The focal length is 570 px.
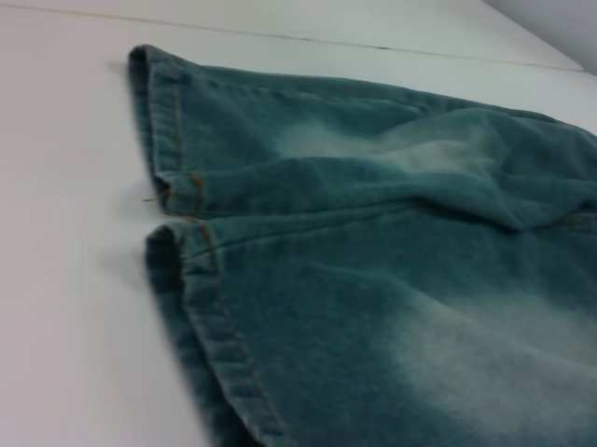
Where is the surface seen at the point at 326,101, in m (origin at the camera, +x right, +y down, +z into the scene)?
(0.027, -0.099, 0.450)

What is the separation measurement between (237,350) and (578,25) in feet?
3.171

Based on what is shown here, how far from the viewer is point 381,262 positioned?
315 mm

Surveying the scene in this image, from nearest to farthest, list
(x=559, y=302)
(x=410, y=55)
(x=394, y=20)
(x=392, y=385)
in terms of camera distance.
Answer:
(x=392, y=385) → (x=559, y=302) → (x=410, y=55) → (x=394, y=20)

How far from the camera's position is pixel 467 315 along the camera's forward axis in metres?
0.310

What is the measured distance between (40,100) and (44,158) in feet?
0.193

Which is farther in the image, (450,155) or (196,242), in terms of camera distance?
(450,155)

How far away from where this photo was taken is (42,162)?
0.293 meters

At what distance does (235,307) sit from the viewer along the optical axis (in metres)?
0.252

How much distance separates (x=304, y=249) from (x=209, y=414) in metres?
0.107

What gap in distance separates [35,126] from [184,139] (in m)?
0.081

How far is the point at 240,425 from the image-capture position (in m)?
0.213

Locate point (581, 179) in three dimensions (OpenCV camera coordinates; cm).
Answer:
(24.3, -4.0, 48.3)

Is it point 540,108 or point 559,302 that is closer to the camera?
point 559,302

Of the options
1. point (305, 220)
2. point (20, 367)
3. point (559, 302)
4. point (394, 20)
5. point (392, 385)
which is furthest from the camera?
point (394, 20)

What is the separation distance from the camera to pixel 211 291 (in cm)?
25.3

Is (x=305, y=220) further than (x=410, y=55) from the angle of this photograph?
No

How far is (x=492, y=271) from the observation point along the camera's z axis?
0.349 metres

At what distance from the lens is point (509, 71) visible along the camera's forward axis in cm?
74.7

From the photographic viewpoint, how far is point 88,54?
1.300 feet

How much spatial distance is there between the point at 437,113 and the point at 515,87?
0.242 metres

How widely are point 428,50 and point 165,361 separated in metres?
0.579

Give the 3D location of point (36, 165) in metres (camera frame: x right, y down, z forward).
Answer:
(-0.129, -0.031, 0.289)
